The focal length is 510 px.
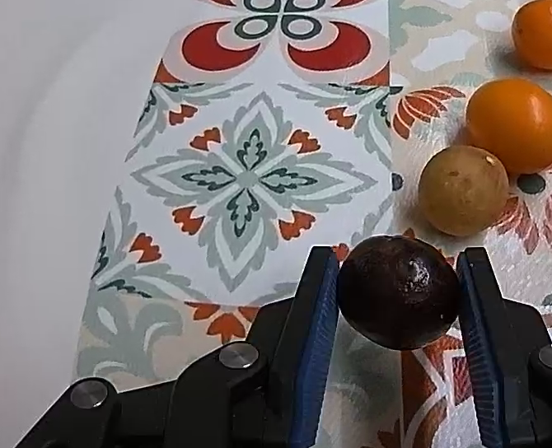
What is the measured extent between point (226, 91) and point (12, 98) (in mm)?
109

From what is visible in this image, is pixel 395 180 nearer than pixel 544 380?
No

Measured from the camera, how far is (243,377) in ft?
0.268

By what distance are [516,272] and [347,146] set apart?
7.3 cm

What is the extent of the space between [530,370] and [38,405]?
141 millimetres

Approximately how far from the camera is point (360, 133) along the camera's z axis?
179mm

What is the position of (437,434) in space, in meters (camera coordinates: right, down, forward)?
(0.040, 0.059, 0.126)

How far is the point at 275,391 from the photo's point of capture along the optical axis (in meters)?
0.081

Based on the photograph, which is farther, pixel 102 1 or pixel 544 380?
pixel 102 1

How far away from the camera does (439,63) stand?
0.193 m

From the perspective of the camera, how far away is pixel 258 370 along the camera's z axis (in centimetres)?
8.4

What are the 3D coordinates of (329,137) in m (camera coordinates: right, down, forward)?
(0.019, -0.031, 0.180)

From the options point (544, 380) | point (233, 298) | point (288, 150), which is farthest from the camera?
point (288, 150)

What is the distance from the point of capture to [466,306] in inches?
4.06

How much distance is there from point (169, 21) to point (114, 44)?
0.029 meters

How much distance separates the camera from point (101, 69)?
0.702 feet

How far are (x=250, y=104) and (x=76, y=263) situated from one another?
0.089m

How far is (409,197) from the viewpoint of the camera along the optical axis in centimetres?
16.4

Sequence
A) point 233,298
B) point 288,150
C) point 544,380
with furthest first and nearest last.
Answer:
point 288,150
point 233,298
point 544,380

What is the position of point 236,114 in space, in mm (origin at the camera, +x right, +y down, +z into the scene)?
(-16, -41, 191)

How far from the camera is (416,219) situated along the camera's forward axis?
159 mm

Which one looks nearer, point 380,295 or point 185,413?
point 185,413
